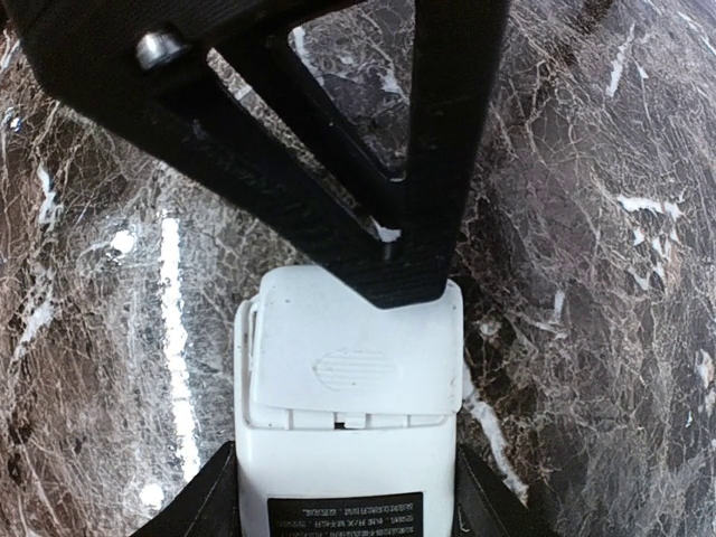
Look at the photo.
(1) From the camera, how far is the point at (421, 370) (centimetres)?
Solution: 8.6
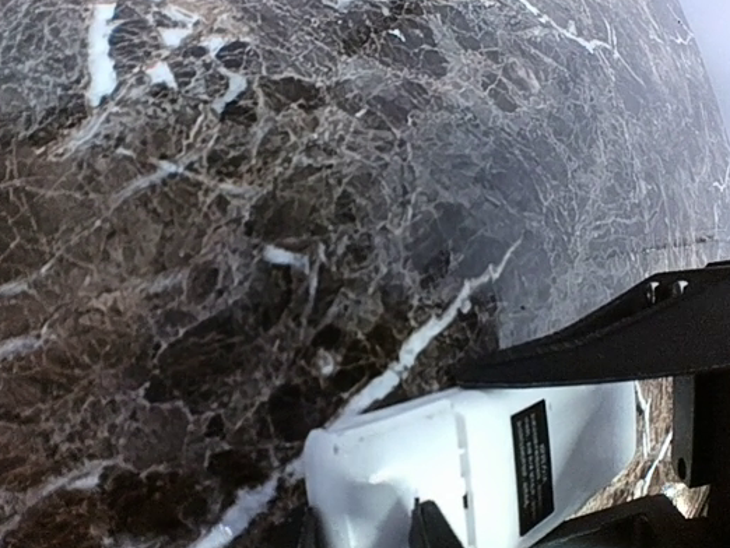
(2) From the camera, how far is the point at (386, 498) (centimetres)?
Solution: 9.2
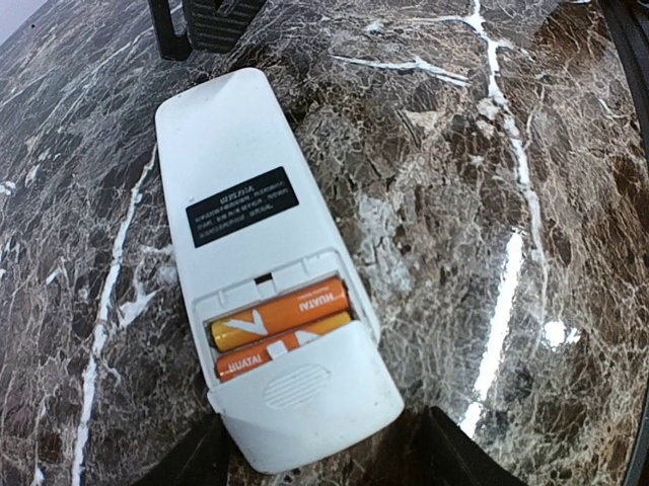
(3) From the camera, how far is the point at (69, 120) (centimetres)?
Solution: 17.6
